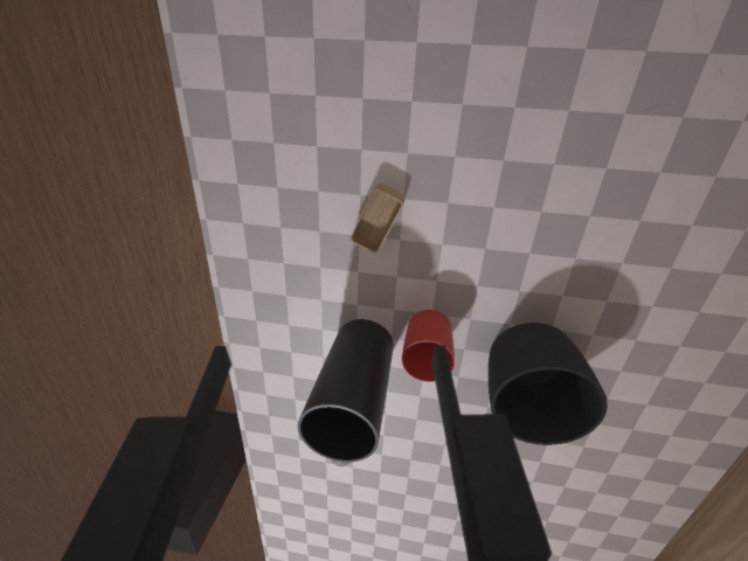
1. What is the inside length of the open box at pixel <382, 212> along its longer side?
approx. 7.2 cm
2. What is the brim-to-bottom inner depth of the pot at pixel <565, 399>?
approx. 9.6 cm
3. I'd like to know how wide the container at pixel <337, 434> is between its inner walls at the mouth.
approx. 8.8 cm
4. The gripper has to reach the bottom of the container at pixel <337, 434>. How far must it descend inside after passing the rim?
approx. 16.7 cm
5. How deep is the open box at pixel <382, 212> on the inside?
approx. 2.5 cm
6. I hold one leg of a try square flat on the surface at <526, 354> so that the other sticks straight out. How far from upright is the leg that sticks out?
approx. 88°
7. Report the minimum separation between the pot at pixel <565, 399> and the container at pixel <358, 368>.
approx. 13.0 cm
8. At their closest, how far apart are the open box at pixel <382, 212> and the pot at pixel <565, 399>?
approx. 20.7 cm
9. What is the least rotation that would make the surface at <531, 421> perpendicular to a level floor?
approx. 2°
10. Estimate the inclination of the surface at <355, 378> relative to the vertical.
approx. 1°
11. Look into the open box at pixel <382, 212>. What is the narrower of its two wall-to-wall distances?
approx. 3.6 cm
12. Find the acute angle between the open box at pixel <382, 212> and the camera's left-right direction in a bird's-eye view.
approx. 65°
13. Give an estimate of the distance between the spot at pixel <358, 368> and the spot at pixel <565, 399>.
approx. 29.1 cm
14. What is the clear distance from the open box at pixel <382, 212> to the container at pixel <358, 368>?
approx. 12.1 cm
